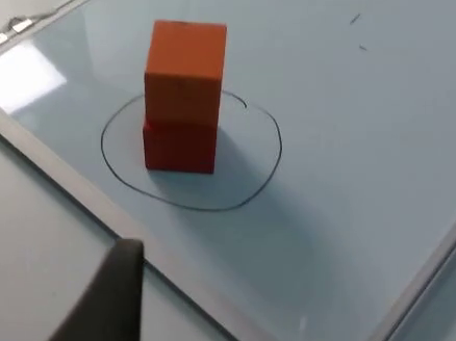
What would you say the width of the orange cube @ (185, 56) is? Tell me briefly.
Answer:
The true width of the orange cube @ (185, 56) is 4.7 cm.
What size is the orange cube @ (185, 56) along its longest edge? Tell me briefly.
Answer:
The length of the orange cube @ (185, 56) is about 6.6 cm.
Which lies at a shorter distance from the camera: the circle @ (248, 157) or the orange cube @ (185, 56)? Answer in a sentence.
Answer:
Looking at the circle @ (248, 157) and the orange cube @ (185, 56), the camera sits closer to the orange cube.
